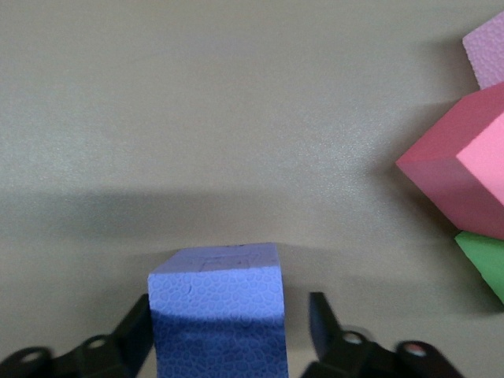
Scanning the photo from its right edge to its left, does the centre come after or before the pink block at pixel [453, 163]?
[A] after
[B] before
Answer: A
To stop the light blue block at pixel [216, 297] from being pushed sideways into the pink block at pixel [453, 163], which side of the light blue block at pixel [216, 297] should a stopper go on, left or right, as the camera sees it?
[A] right
[B] left
Answer: A
In a Cartesian frame with y pointing up over the image, would subtracting the y of the light blue block at pixel [216, 297] from the y of the pink block at pixel [453, 163] give a negative or positive number?
[A] positive
[B] negative
Answer: A
